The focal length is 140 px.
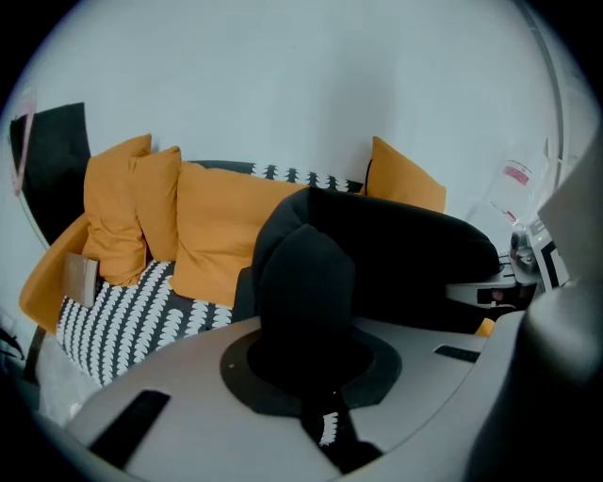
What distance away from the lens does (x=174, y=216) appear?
0.309 metres

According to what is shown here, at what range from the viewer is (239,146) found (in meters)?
0.359

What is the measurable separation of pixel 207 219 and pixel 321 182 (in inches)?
13.03

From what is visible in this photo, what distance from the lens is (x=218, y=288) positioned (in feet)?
0.973

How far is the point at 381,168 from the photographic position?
0.349 m

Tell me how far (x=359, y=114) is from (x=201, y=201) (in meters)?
0.495

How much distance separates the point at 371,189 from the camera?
37.4cm

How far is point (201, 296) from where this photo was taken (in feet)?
0.986

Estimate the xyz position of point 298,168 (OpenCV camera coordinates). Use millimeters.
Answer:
(-12, -230, 419)

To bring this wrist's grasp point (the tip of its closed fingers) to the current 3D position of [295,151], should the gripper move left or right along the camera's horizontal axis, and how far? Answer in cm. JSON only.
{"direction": "left", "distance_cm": 2.8}

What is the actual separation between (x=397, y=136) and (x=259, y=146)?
44.6 cm

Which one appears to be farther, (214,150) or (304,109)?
(214,150)

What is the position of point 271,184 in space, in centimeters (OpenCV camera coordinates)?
(-7.3, -13.7, 32.4)

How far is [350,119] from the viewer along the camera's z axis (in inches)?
13.01

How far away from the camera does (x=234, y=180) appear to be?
30.2 centimetres

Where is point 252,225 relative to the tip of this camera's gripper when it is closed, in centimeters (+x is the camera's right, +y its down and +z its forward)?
(-11.7, -8.8, 19.5)

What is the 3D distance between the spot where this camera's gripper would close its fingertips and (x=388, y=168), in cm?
41.5

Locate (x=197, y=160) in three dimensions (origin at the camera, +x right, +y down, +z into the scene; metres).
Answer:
(-0.337, -0.259, 0.361)

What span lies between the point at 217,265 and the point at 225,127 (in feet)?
1.270

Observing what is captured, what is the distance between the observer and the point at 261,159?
15.47 inches

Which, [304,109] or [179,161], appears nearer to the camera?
[179,161]

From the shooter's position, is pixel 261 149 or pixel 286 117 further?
pixel 261 149

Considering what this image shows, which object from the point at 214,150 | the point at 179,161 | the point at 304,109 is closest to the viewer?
the point at 179,161

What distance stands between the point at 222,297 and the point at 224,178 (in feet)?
0.936

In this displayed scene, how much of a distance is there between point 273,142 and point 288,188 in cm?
17.5

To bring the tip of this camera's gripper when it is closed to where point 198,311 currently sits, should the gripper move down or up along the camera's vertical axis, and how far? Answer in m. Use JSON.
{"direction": "down", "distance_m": 0.124}

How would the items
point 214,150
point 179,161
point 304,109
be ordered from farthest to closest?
point 214,150
point 304,109
point 179,161
